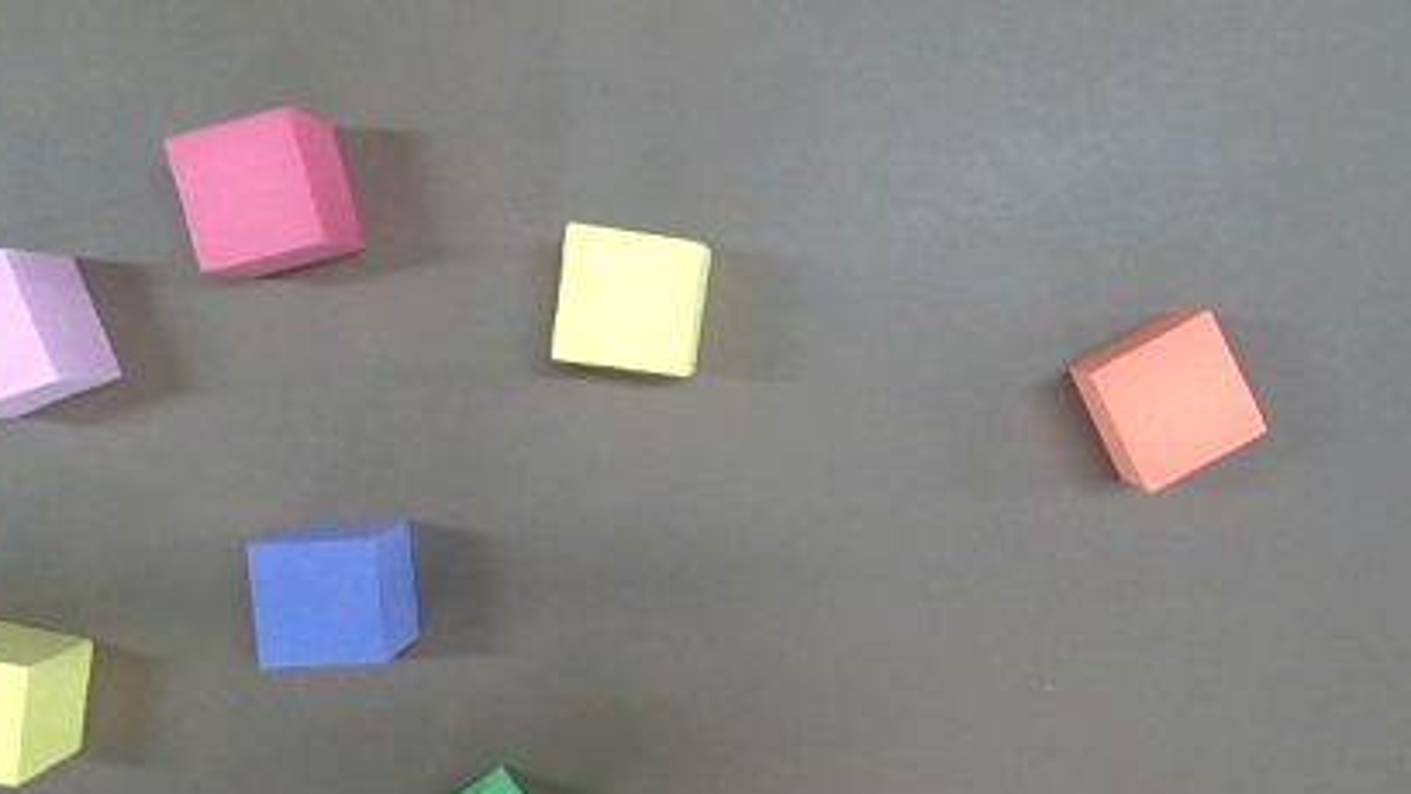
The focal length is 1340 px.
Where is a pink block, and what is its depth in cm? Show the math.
Location: (263, 181)
Edge pixels: (189, 213), (346, 172)
Size in pixels = √((346 - 189)² + (213 - 172)²) = 162 px
Real size ≈ 7.2 cm
Depth = focal length · real size / size in pixels = 1340 · 7.2 / 162 = 59.6 cm
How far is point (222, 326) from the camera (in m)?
0.654
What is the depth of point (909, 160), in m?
0.637
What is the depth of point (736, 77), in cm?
63.1
